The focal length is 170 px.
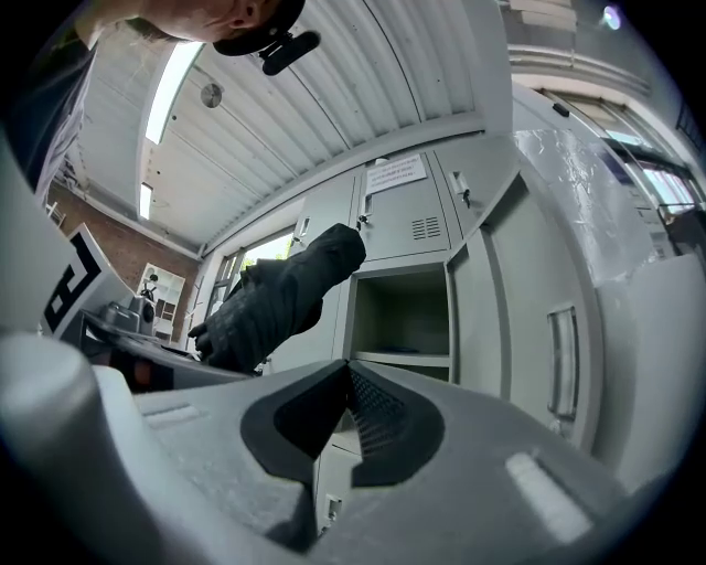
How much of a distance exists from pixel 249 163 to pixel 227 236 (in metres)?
1.649

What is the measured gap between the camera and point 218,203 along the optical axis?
2069 mm

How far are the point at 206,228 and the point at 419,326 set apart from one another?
13.044 ft

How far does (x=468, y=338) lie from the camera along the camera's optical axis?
250 mm

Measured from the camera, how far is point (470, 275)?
26.0 cm

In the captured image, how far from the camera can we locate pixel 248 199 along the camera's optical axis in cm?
205.2

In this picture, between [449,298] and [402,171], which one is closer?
[449,298]

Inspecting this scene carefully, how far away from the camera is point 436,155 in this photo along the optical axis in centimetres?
45.6

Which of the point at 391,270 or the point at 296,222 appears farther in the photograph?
the point at 296,222

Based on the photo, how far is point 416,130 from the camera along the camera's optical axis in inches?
42.10

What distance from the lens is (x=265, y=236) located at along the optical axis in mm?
2420

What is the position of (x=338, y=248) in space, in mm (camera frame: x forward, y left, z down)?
(218, 19, -41)

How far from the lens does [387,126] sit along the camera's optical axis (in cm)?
116.4

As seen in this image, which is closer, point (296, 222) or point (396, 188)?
point (396, 188)

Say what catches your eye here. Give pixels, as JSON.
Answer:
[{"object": "umbrella", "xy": [276, 298]}]

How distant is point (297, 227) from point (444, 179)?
1.934 ft

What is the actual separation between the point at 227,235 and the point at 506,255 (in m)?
3.567

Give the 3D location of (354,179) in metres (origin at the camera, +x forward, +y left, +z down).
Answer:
(0.618, -0.008, -0.410)
